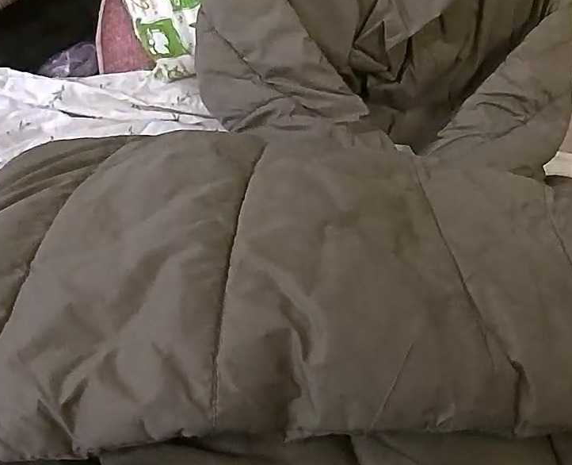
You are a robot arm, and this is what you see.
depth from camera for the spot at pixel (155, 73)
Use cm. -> Approx. 41.0 cm.
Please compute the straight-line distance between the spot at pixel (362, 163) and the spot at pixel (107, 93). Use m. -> Approx. 0.299 m.
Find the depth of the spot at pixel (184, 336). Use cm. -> Approx. 12.2 cm.
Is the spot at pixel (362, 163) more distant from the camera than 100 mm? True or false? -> True.
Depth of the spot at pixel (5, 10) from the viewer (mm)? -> Approx. 449 mm.
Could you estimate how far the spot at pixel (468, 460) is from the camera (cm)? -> Approx. 12.0 cm.
